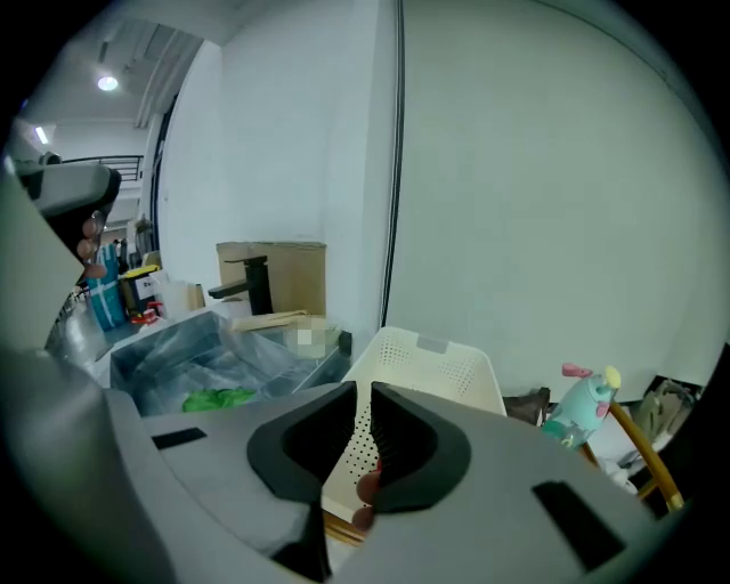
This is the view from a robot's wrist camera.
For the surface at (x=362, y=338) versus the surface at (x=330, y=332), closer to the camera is the surface at (x=330, y=332).
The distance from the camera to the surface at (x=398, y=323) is 63.0 centimetres.
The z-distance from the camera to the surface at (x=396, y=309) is 61.7 centimetres.
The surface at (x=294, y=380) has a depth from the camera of 25.3 centimetres.
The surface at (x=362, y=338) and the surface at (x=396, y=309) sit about 18.8 centimetres from each other.
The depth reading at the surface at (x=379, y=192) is 42.2 centimetres.
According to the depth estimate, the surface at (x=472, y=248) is 47.5 centimetres from the camera.
